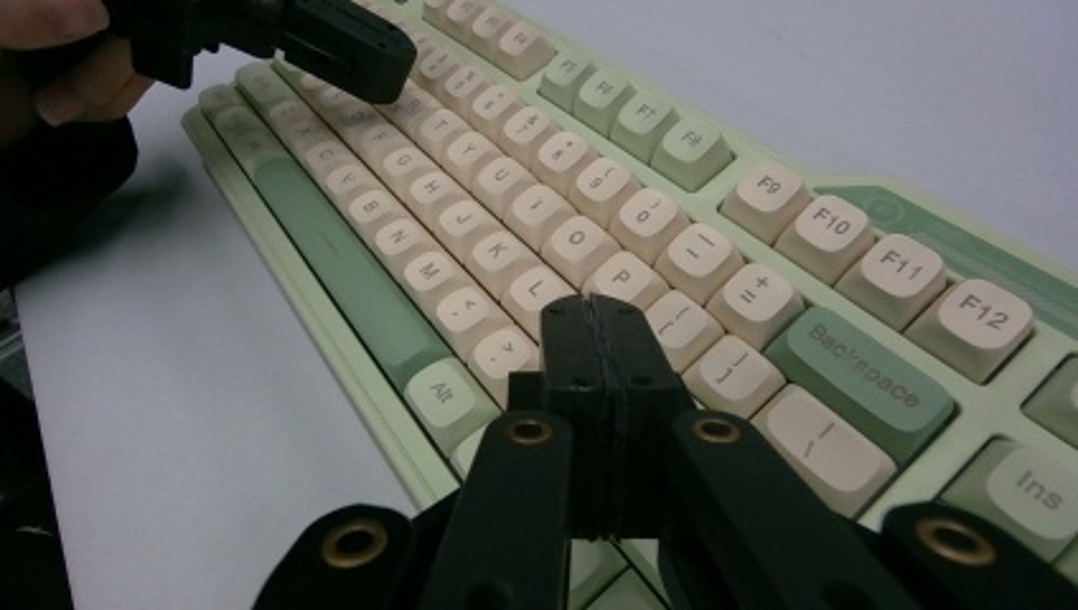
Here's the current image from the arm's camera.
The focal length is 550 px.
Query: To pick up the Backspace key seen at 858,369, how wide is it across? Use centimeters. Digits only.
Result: 1.8
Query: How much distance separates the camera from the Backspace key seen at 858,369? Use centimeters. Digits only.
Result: 12.1
